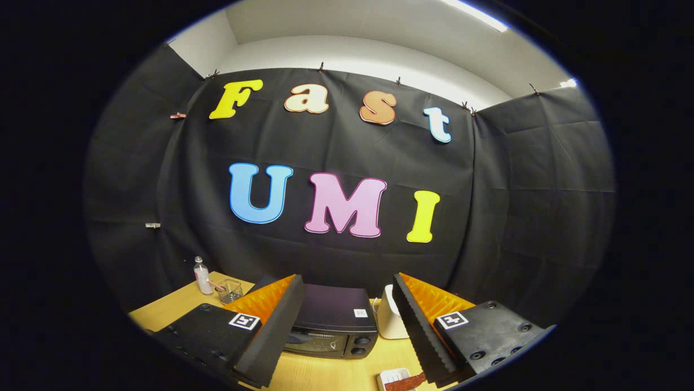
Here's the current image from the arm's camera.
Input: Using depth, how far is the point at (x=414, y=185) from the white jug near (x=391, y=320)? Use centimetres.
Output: approx. 70.2 centimeters
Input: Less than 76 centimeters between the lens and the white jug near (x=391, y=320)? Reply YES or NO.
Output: YES
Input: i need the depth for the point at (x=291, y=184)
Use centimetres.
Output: approx. 81.1 centimeters
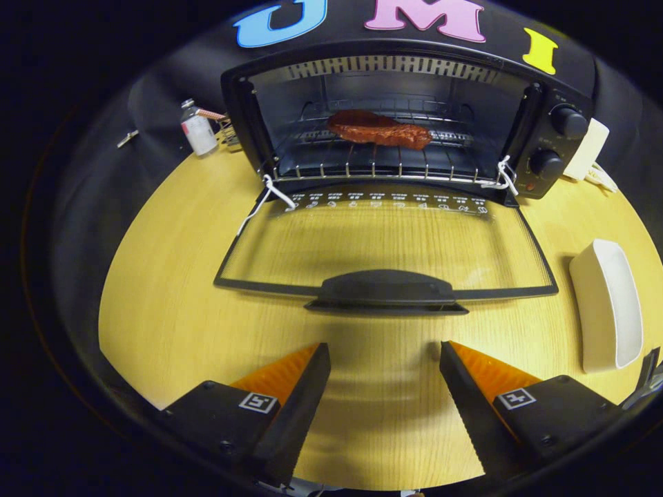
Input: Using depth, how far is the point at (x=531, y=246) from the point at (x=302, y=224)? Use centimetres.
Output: approx. 22.3 centimeters
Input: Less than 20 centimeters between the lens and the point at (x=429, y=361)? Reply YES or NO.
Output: YES
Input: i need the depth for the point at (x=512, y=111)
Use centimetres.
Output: approx. 11.1 centimeters
